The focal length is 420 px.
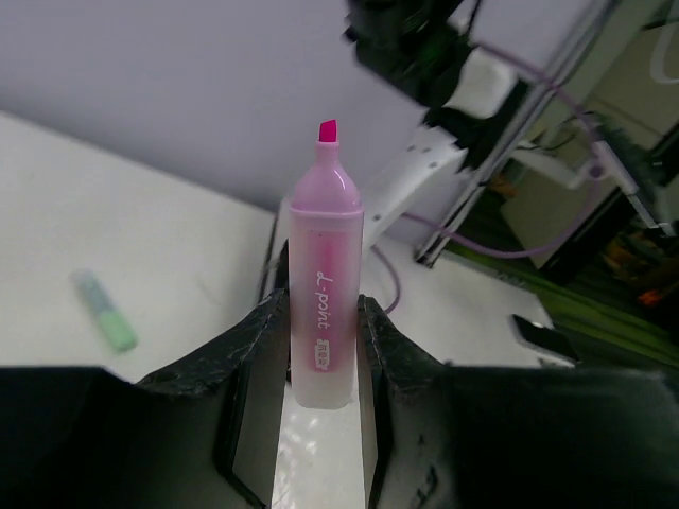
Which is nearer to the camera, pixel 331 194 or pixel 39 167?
pixel 331 194

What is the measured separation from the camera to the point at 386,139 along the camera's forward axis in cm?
70.8

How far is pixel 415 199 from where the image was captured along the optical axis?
1.630 ft

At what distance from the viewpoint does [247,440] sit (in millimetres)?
79

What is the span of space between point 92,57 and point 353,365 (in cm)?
69.4

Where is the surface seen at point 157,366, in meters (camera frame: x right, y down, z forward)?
(-0.188, 0.111, 0.427)

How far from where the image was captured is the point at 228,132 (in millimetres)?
695

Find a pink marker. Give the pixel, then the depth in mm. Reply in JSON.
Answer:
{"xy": [324, 244], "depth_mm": 127}

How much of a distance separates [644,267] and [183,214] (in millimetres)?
4455

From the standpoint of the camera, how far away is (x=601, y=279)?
12.072 ft

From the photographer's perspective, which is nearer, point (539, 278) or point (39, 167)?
point (39, 167)

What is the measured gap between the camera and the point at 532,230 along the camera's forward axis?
133.18 inches

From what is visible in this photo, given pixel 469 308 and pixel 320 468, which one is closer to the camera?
pixel 320 468

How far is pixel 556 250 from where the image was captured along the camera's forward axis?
313.4cm

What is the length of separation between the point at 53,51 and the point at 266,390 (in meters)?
0.745

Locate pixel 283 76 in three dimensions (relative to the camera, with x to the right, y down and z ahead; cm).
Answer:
(-8.7, -28.3, 64.6)

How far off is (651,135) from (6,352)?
3.194 metres

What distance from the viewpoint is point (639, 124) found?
2.605m
